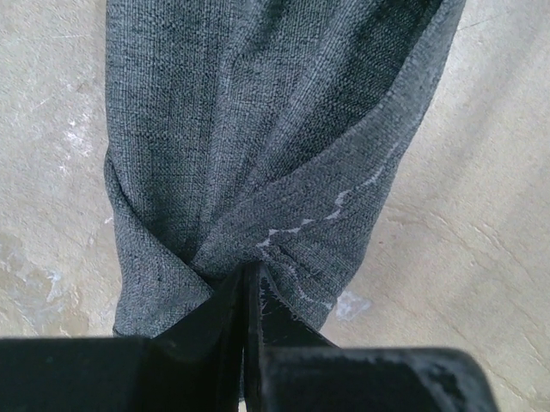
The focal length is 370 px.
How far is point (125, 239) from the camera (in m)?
0.132
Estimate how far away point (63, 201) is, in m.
0.146
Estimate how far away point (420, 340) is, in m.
0.186
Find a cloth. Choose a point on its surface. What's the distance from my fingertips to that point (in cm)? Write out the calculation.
Where the fingertips would meet: pixel (251, 272), depth: about 14.8 cm
Cloth: pixel (269, 92), depth: about 12.2 cm
Ahead = object depth - fingertip depth = 12.2 - 14.8 = -2.6 cm
Right of the fingertips: about 0.7 cm
Down from the fingertips: about -6.4 cm
Total distance = sqrt(ahead^2 + right^2 + down^2) = sqrt((-2.6)^2 + 0.7^2 + (-6.4)^2) = 6.9 cm
